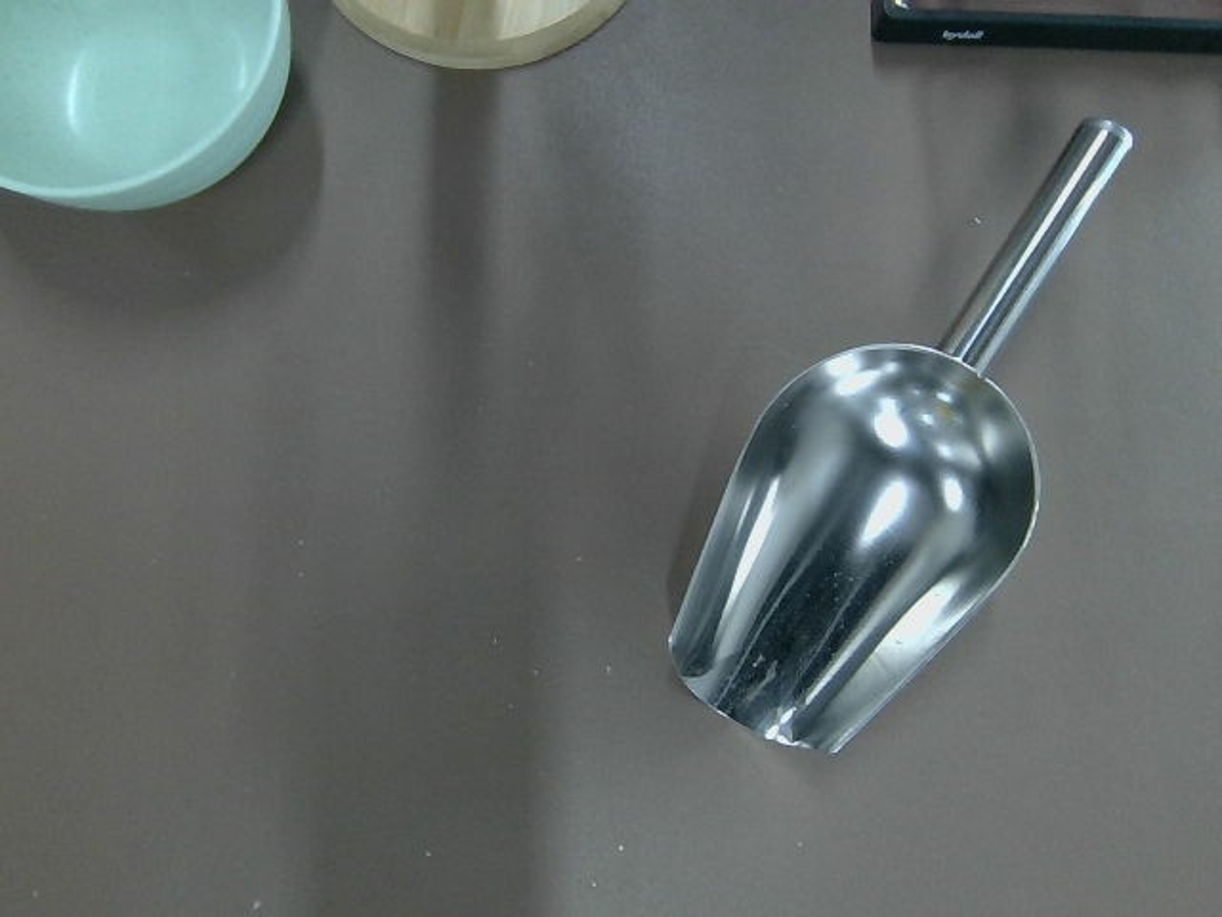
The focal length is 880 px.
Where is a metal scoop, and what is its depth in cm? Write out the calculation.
Pixel: (860, 554)
Edge pixels: (840, 353), (1035, 518)
Span in pixels = √((1035 - 840)² + (518 - 353)²) = 255 px
Real span ≈ 8.3 cm
Distance = focal length · real span / span in pixels = 880 · 8.3 / 255 = 28.6 cm
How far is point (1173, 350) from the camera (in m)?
0.338
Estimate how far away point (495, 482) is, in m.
0.336
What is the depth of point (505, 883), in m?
0.320
